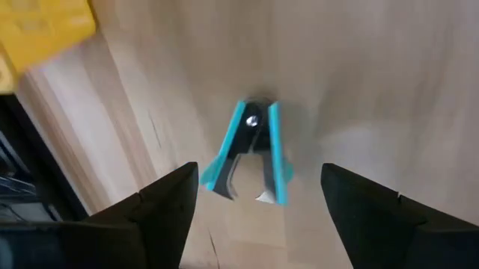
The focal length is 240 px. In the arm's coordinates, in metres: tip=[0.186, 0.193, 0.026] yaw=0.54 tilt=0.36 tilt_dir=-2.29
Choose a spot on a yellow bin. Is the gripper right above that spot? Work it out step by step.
Yellow bin: pixel (43, 34)
Going straight down, the gripper lands at: (270, 165)
Gap right in the image ≈ -0.104 m
Gap up in the image ≈ 0.059 m
Image right, in the arm's axes = (cos(yaw), sin(yaw)) = (cos(0.54), sin(0.54)) = (0.858, 0.514)
Image up, in the arm's axes = (-sin(yaw), cos(yaw)) = (-0.514, 0.858)
Move = gap right * image right + gap up * image up = -0.104 * (0.858, 0.514) + 0.059 * (-0.514, 0.858) = (-0.120, -0.003) m
New position = tip + move = (0.186, 0.193) + (-0.120, -0.003) = (0.066, 0.190) m
Length of the move = sqrt((-0.120)^2 + (-0.003)^2) = 0.120 m
Lined up (within 0.02 m)? 0.120 >= 0.02, so no
